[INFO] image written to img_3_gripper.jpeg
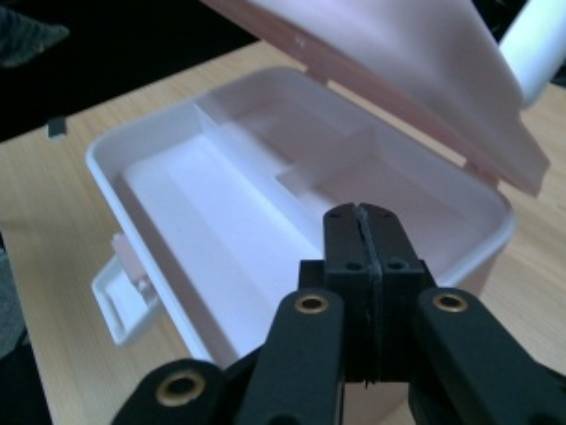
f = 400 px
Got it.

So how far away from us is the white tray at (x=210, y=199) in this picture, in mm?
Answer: about 253mm
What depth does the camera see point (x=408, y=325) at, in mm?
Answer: about 75mm
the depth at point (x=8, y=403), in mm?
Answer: about 417mm
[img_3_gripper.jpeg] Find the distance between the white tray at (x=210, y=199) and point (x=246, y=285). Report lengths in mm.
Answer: about 70mm
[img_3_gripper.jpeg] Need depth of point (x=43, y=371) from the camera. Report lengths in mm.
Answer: about 308mm
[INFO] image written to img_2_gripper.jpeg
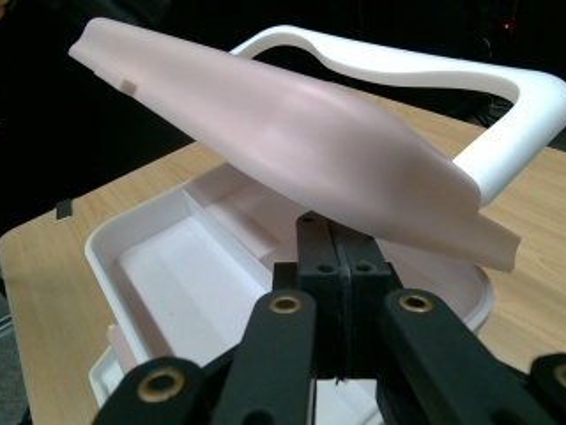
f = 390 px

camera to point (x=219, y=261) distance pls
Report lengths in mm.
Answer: about 262mm
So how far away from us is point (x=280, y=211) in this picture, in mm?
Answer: about 292mm
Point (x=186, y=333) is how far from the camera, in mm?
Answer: about 221mm
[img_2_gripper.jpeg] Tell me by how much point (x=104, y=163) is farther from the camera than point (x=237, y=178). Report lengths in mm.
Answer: about 646mm
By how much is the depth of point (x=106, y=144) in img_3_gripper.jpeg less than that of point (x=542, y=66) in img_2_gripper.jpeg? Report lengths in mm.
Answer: 1591mm
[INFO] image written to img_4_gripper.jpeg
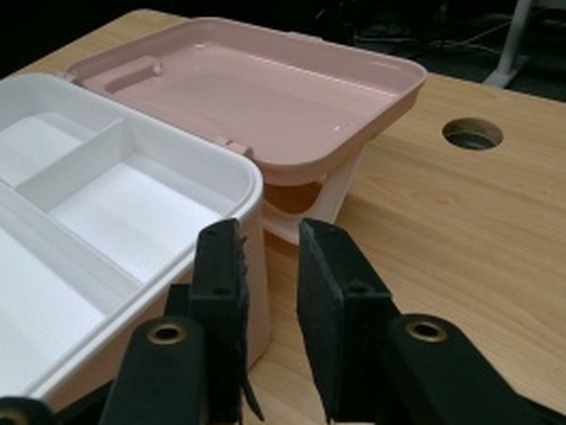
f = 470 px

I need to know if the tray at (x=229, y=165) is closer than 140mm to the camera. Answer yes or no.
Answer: no
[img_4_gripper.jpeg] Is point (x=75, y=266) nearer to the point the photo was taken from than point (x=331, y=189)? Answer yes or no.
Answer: yes
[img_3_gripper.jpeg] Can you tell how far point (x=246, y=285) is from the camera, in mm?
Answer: about 205mm
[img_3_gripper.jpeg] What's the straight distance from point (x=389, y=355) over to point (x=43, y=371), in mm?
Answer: about 312mm
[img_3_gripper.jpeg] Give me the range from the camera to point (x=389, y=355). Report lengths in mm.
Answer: about 78mm
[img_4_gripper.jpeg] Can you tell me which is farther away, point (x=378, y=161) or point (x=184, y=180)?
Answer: point (x=378, y=161)
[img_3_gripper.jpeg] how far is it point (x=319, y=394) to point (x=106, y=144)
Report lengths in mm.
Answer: about 255mm
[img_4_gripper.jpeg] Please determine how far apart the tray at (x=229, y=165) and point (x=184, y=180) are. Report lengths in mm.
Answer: about 36mm
